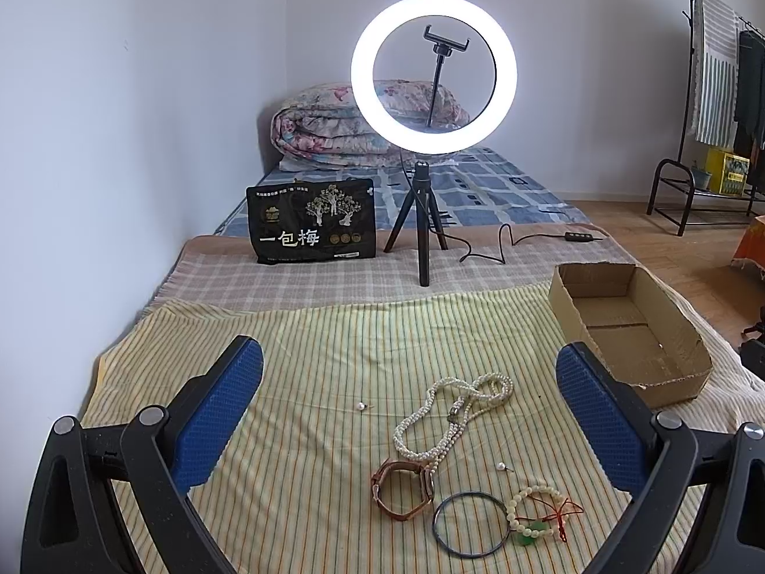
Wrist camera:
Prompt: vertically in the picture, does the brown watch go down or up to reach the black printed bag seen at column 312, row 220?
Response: up

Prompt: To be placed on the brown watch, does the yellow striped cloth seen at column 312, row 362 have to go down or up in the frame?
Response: down

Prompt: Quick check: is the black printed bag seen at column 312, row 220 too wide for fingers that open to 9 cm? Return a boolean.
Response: true

